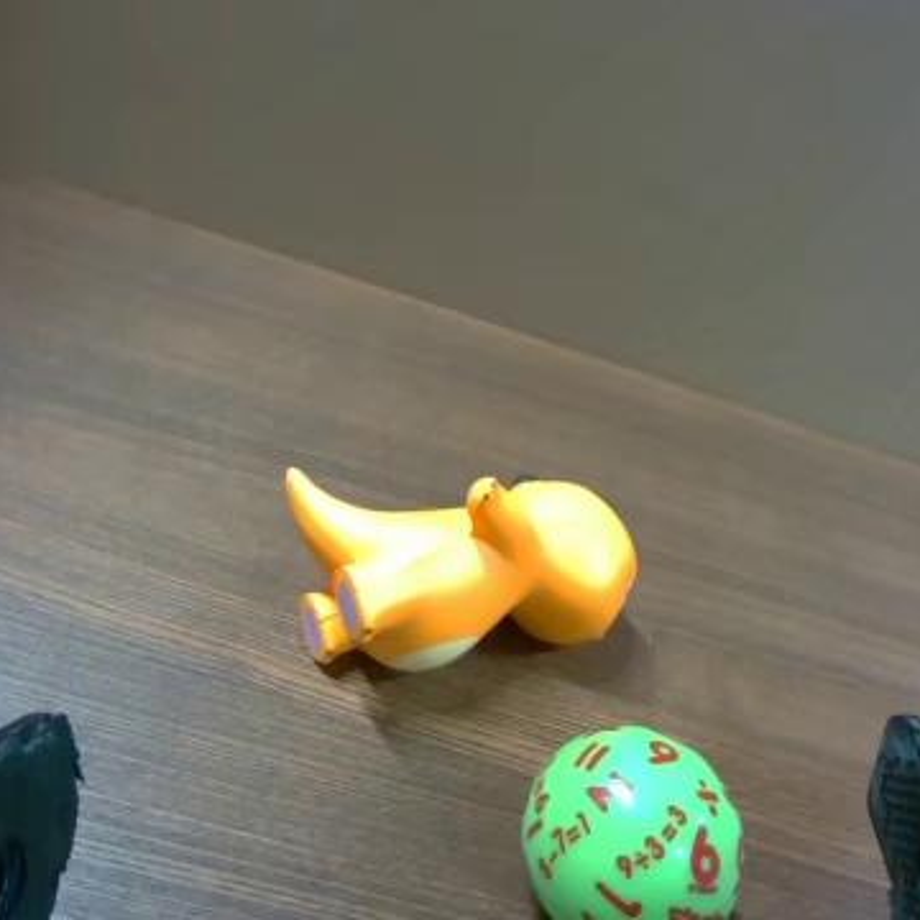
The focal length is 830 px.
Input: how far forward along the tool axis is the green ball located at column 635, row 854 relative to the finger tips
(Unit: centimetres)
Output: About 8.3 centimetres.
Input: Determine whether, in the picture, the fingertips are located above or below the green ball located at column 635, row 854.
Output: The fingertips appear above the green ball located at column 635, row 854 in the picture.
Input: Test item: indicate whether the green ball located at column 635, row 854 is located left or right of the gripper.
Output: The answer is right.
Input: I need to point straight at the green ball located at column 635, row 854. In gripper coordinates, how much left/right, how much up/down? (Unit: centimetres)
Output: Move the gripper 4.2 centimetres right and 12.1 centimetres down.
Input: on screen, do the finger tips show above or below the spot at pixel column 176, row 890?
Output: In the photo, the finger tips are above the spot at pixel column 176, row 890.
